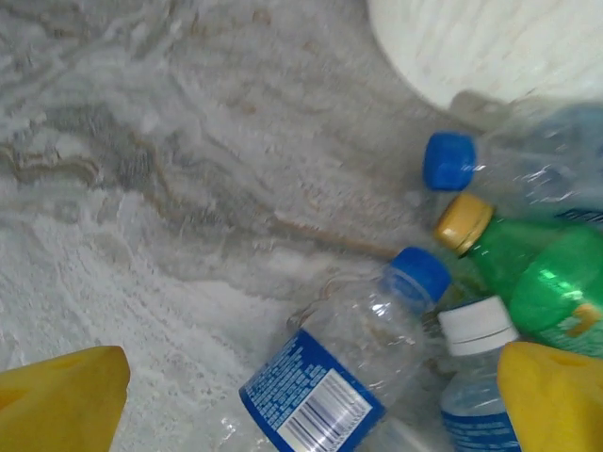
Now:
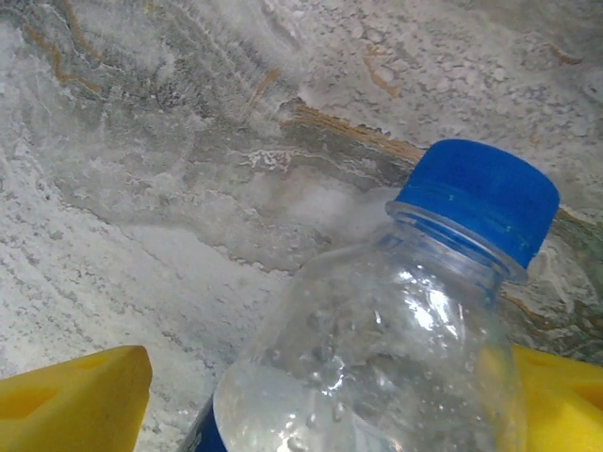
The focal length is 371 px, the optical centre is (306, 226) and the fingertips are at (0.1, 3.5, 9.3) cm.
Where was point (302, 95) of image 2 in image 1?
[276, 214]
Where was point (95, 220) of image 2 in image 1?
[177, 280]
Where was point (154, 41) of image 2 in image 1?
[205, 194]
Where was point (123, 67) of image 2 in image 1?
[191, 207]
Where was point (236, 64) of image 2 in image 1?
[244, 202]
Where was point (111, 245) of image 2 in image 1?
[185, 292]
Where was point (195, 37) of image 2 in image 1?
[225, 191]
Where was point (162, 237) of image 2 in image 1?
[211, 286]
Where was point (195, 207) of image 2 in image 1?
[227, 270]
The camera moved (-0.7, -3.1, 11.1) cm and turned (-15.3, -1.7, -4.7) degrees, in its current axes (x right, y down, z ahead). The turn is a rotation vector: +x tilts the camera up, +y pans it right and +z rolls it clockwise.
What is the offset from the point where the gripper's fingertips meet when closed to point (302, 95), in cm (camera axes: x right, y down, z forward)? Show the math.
Same point in image 1: (276, 214)
Lens distortion: small, but the point shifts too little to triangulate reliably
Estimated depth ≈ 10.5 cm
Right of the camera = (x − centre x) × depth ÷ focal length = (302 − 306) × 10.5 ÷ 371 = -0.1 cm
Down from the camera = (y − centre y) × depth ÷ focal length = (95 − 226) × 10.5 ÷ 371 = -3.7 cm
Offset = (right, down, depth) − fingertips = (-0.1, -3.7, 10.5) − (0.1, 3.5, 9.3) = (-0.2, -7.2, 1.2) cm
Would closing now pinch that exact spot? no
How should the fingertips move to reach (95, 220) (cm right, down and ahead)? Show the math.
Same point in image 1: (177, 280)
Lens distortion: small
With the camera's turn undone = (177, 280) rotated by (15.3, 1.7, 4.7) degrees = (189, 170)
Disparity in x = 189 − 95 = 94 px
Pixels from centre = 189 − 306 = -117 px
Depth = (focal length × move right − pixels from centre × move ahead) ÷ disparity = (371 × (-0.7) − (-117) × 11.1) ÷ 94 = (-259.7 − (-1298.7)) ÷ 94 = 1039 ÷ 94 = 11.1 cm
Right of the camera = (x − centre x) × depth ÷ focal length = (95 − 306) × 11.1 ÷ 371 = -6.3 cm
Down from the camera = (y − centre y) × depth ÷ focal length = (220 − 226) × 11.1 ÷ 371 = -0.2 cm
Offset = (right, down, depth) − fingertips = (-6.3, -0.2, 11.1) − (0.1, 3.5, 9.3) = (-6.4, -3.7, 1.8) cm
Would closing now pinch that exact spot? no
